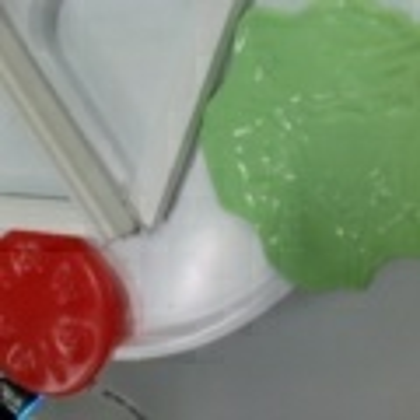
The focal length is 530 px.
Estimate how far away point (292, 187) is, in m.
0.137
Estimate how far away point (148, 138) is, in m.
0.153
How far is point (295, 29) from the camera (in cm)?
12.4
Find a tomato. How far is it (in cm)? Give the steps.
Position in the image: (64, 306)
Endpoints: (64, 236), (64, 393)
Size in the image = 393 - 236 = 157 px
Physical size ≈ 5.9 cm
Distance = focal length × physical size / size in the image = 530 × 5.9 / 157 = 19.9 cm
